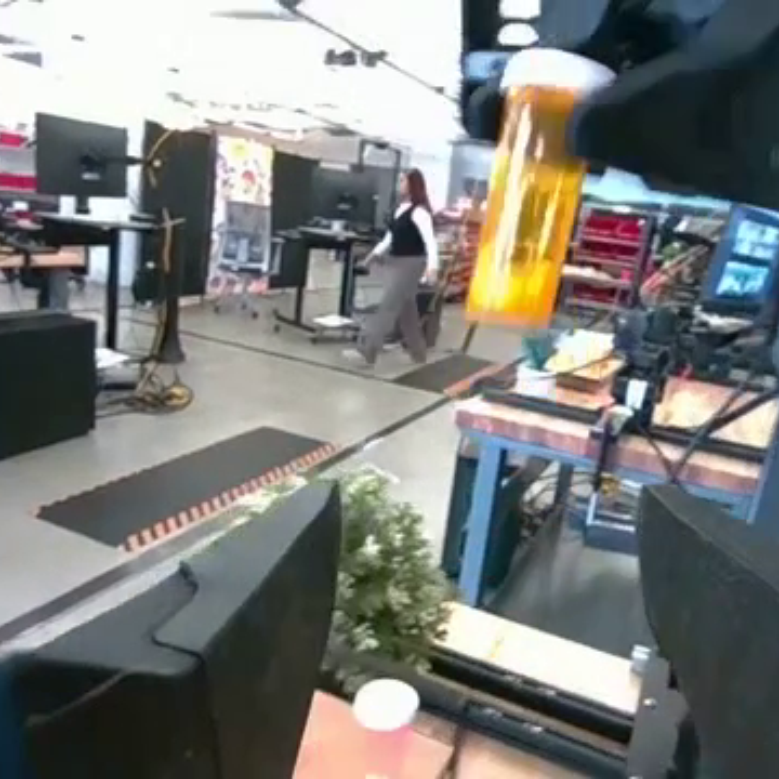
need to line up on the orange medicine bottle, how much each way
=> Adjust 0.8 centimeters right and 5.7 centimeters up.
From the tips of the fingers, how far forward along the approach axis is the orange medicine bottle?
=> Roughly 6.0 centimeters ahead of the tips.
